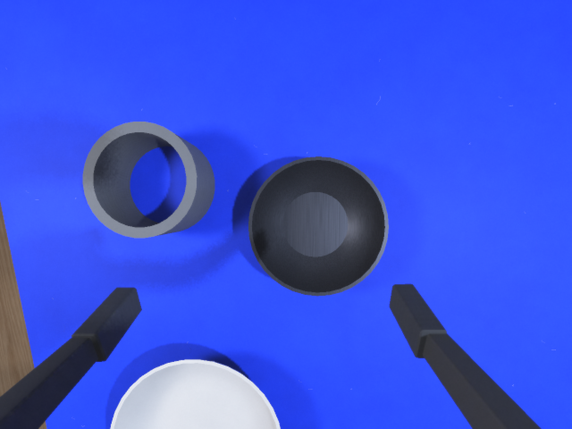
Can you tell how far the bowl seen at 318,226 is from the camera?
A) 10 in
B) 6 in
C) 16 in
A
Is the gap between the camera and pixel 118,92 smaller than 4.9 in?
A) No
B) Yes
A
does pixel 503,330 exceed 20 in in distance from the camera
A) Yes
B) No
B
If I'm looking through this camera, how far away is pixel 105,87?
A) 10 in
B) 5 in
A
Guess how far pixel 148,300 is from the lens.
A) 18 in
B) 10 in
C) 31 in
B
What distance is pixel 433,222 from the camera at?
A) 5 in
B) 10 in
B
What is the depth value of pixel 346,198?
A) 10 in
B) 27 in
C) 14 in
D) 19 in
A
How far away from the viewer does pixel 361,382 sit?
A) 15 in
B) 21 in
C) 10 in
C
